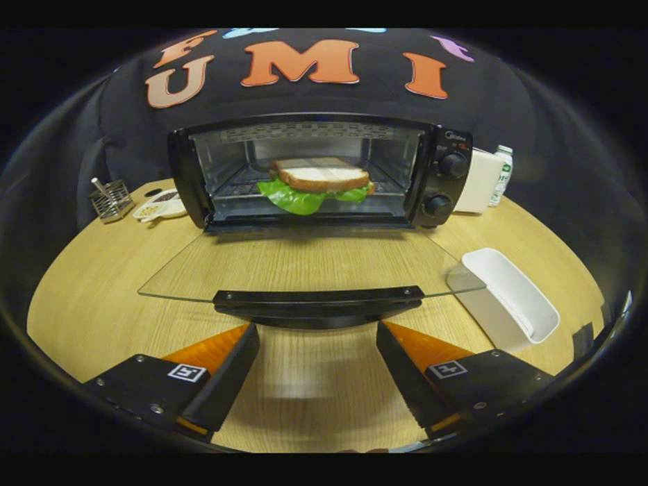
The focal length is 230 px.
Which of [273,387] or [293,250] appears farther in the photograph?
[293,250]

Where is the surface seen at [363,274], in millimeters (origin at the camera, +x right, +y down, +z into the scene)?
(46, 42, 258)

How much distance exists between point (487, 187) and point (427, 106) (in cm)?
52.6

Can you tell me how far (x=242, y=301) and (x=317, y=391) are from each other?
0.103 meters

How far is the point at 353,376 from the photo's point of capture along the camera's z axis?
0.510ft

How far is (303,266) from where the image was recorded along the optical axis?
0.265 meters

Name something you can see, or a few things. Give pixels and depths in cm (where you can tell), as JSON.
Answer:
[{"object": "wire holder", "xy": [110, 198]}, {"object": "white rectangular tray", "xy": [516, 303]}, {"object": "small white dish", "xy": [162, 205], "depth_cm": 41.3}, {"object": "bottle", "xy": [505, 172]}, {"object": "black door handle", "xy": [319, 303], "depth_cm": 17.0}, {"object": "black toaster oven", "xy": [453, 179], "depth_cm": 25.4}]

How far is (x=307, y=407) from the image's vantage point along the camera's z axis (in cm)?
12.9

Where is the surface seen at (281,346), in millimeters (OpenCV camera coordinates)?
(-36, 104, 177)

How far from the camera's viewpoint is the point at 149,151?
687 millimetres

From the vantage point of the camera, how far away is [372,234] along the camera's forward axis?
0.331 meters

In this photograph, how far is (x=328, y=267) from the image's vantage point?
26.6 centimetres

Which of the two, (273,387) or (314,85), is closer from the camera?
(273,387)

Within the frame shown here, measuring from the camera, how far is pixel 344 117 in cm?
21.2

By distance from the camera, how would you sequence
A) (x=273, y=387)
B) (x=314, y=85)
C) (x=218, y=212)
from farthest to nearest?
1. (x=314, y=85)
2. (x=218, y=212)
3. (x=273, y=387)

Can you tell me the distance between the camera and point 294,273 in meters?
0.255

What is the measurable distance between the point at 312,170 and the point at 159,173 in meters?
0.901

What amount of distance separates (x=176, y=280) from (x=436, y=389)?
28.2 centimetres
